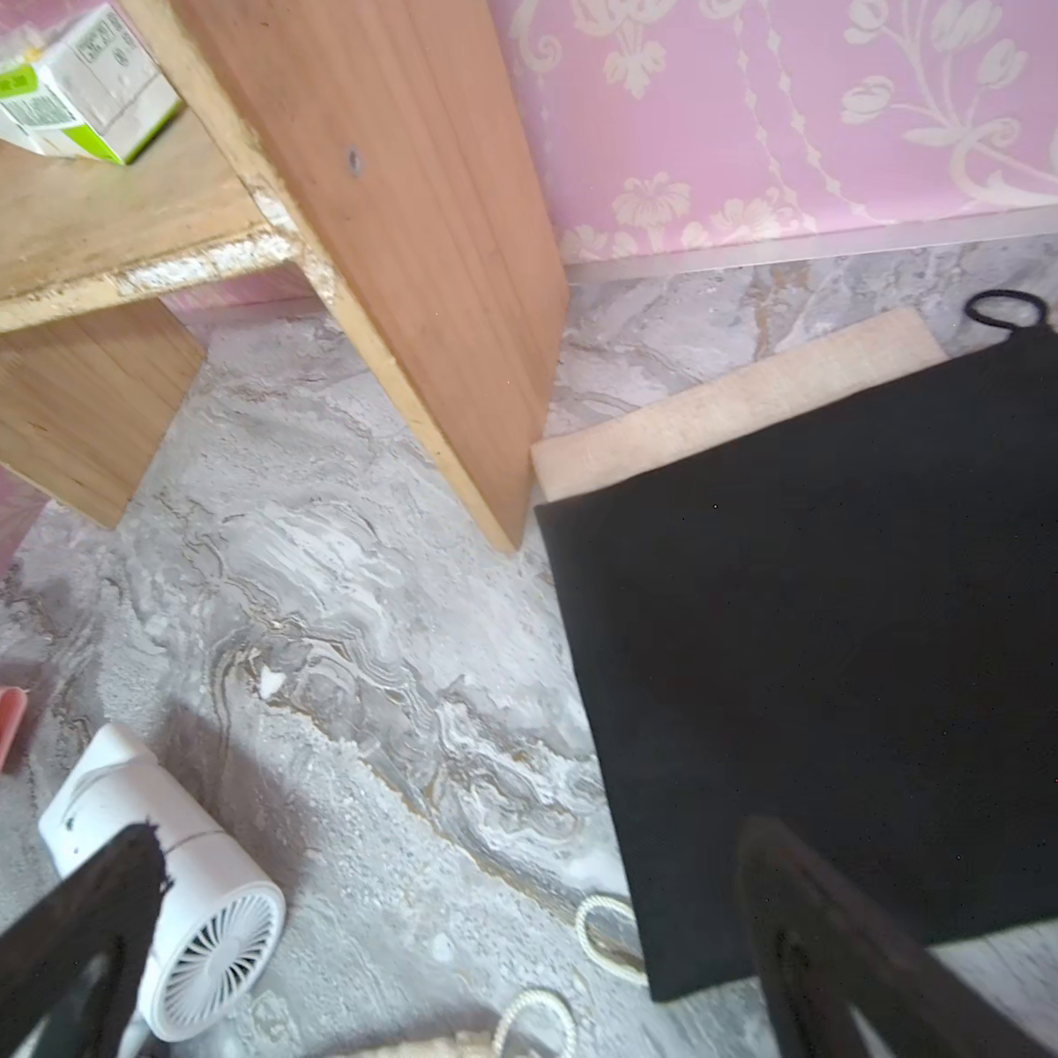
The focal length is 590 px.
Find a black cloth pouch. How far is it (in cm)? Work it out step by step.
Location: (926, 629)
Opposite edges: (875, 388), (1003, 927)
Apparent span = √((1003 - 875)² + (927 - 388)²) = 554 px
Physical span ≈ 20.7 cm
Depth = focal length · physical span / apparent span = 590 · 20.7 / 554 = 22.0 cm
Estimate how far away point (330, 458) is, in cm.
45.8
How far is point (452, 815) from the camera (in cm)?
29.4
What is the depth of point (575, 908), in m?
0.254
